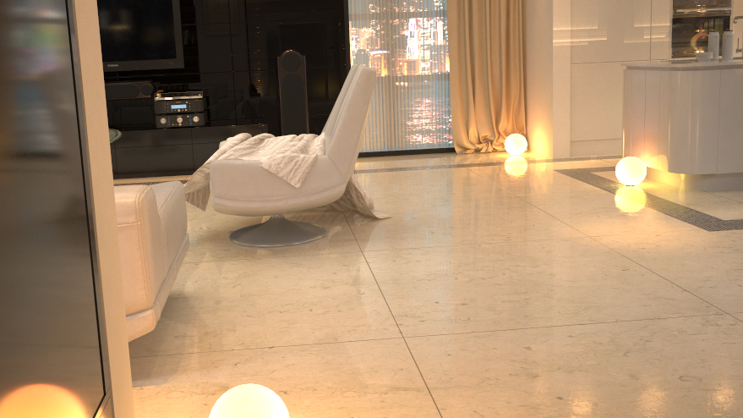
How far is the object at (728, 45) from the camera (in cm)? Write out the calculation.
Endpoints: (727, 30), (727, 61)
Physical size ~ 22.4 cm
Size in the image = 61 - 30 = 31 px
Focal length ~ 750 px
Depth = focal length * physical size / size in the image = 750 * 22.4 / 31 = 541.9 cm
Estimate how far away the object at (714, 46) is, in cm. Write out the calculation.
Endpoints: (714, 30), (713, 61)
Physical size ~ 22.0 cm
Size in the image = sqrt((714 - 713)**2 + (61 - 30)**2) = 31 px
Depth = focal length * physical size / size in the image = 750 * 22.0 / 31 = 532.3 cm
